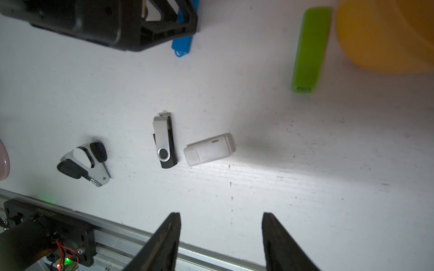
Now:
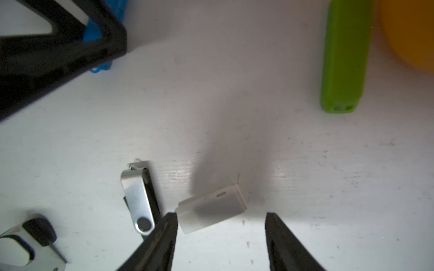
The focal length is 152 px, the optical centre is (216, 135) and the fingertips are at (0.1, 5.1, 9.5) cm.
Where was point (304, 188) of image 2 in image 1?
[274, 147]
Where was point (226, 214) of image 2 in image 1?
[217, 155]
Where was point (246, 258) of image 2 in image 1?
[228, 194]
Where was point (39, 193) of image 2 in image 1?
[101, 126]
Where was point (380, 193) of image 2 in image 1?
[331, 159]
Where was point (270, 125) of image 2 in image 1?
[255, 97]
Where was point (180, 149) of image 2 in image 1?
[192, 107]
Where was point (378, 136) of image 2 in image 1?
[331, 114]
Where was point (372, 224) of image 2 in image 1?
[323, 183]
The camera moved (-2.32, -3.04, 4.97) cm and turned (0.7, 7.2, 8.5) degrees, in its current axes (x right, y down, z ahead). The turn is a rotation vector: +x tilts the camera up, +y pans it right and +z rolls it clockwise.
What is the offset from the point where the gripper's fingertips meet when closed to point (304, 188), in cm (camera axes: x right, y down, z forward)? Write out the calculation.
Match in image 1: (274, 147)
Lens distortion: small
Corrected for the turn = (274, 147) rotated by (-0.7, -7.2, -8.5) degrees = (254, 141)
Parallax in x = 254 − 304 = -50 px
Pixels from centre = 254 − 216 = 38 px
Depth = (focal length × move right − pixels from centre × move ahead) ÷ parallax = (152 × (-2.32) − 38 × 4.97) ÷ (-50) = (-352.64 − 188.86) ÷ (-50) = -541.5 ÷ (-50) = 10.8 cm
Right of the camera ≈ 6.2 cm
Down from the camera ≈ 3.5 cm
From the fingertips = (right, down, depth) − fingertips = (6.2, 3.5, 10.8) − (0.1, 5.1, 9.5) = (6.1, -1.6, 1.3) cm
Between the fingers? no
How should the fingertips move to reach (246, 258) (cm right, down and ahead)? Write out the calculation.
Match in image 1: (228, 194)
Lens distortion: small
Corrected for the turn = (228, 194) rotated by (-0.7, -7.2, -8.5) degrees = (218, 195)
Parallax in y = 195 − 258 = -63 px
Pixels from centre = 195 − 135 = 60 px
Depth = (focal length × move down − pixels from centre × move ahead) ÷ parallax = (152 × (-3.04) − 60 × 4.97) ÷ (-63) = (-462.08 − 298.2) ÷ (-63) = -760.28 ÷ (-63) = 12.1 cm
Right of the camera ≈ 2.4 cm
Down from the camera ≈ 9.1 cm
From the fingertips = (right, down, depth) − fingertips = (2.4, 9.1, 12.1) − (0.1, 5.1, 9.5) = (2.3, 4.0, 2.6) cm
Between the fingers? no
